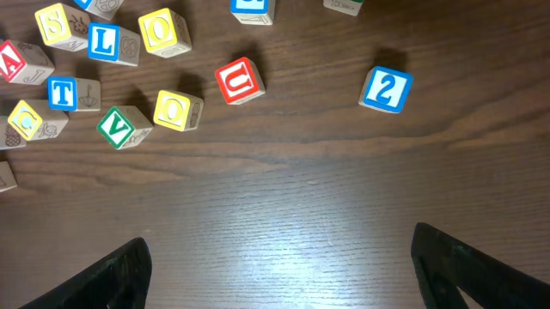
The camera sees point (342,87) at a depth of twenty-four centimetres.
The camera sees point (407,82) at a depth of twenty-one centimetres.
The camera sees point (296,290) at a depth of twenty-eight centimetres.
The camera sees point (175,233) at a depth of twenty-nine centimetres.
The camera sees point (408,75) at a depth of twenty-one centimetres.
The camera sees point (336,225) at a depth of twenty-six centimetres.
